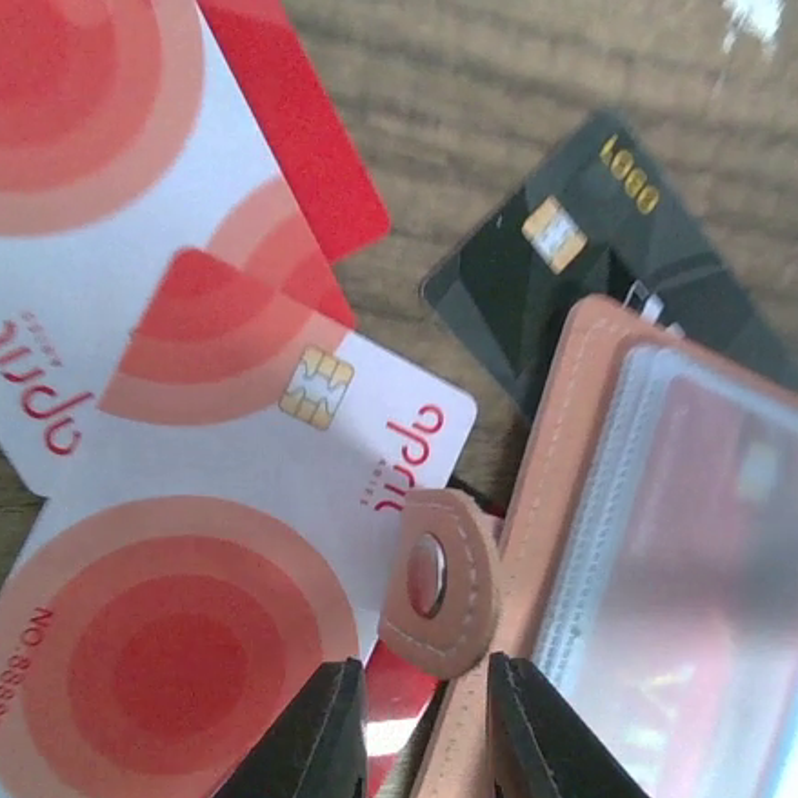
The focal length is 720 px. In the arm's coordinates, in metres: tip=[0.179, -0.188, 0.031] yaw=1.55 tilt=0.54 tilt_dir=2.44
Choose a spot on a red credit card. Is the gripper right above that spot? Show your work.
Red credit card: at (317, 155)
Where the gripper would land: (377, 651)
Error right in the picture ≈ -0.009 m
Error up in the picture ≈ 0.080 m
Picture right, in the arm's axes = (cos(yaw), sin(yaw)) = (cos(1.55), sin(1.55)) = (0.021, 1.000)
Picture up, in the arm's axes = (-sin(yaw), cos(yaw)) = (-1.000, 0.021)
Move = error right × picture right + error up × picture up = -0.009 × (0.021, 1.000) + 0.080 × (-1.000, 0.021) = (-0.080, -0.007) m
Goal = tip + move = (0.179, -0.188) + (-0.080, -0.007) = (0.099, -0.195) m
Distance to move = √((-0.080)² + (-0.007)²) = 0.080 m
Lined up (within 0.02 m)? 0.080 ≥ 0.02, so no
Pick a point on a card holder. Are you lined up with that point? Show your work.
Card holder: at (746, 518)
Where the gripper would land: (377, 651)
Error right in the picture ≈ 0.070 m
Error up in the picture ≈ 0.018 m
Picture right, in the arm's axes = (cos(yaw), sin(yaw)) = (cos(1.55), sin(1.55)) = (0.021, 1.000)
Picture up, in the arm's axes = (-sin(yaw), cos(yaw)) = (-1.000, 0.021)
Move = error right × picture right + error up × picture up = 0.070 × (0.021, 1.000) + 0.018 × (-1.000, 0.021) = (-0.017, 0.070) m
Goal = tip + move = (0.179, -0.188) + (-0.017, 0.070) = (0.162, -0.118) m
Distance to move = √((-0.017)² + 0.070²) = 0.072 m
Lined up (within 0.02 m)? 0.072 ≥ 0.02, so no
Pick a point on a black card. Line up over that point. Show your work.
Black card: at (595, 222)
Where the gripper would land: (377, 651)
Error right in the picture ≈ 0.043 m
Error up in the picture ≈ 0.074 m
Picture right, in the arm's axes = (cos(yaw), sin(yaw)) = (cos(1.55), sin(1.55)) = (0.021, 1.000)
Picture up, in the arm's axes = (-sin(yaw), cos(yaw)) = (-1.000, 0.021)
Move = error right × picture right + error up × picture up = 0.043 × (0.021, 1.000) + 0.074 × (-1.000, 0.021) = (-0.073, 0.045) m
Goal = tip + move = (0.179, -0.188) + (-0.073, 0.045) = (0.106, -0.143) m
Distance to move = √((-0.073)² + 0.045²) = 0.086 m
Lined up before the move (within 0.02 m)? 0.086 ≥ 0.02, so no
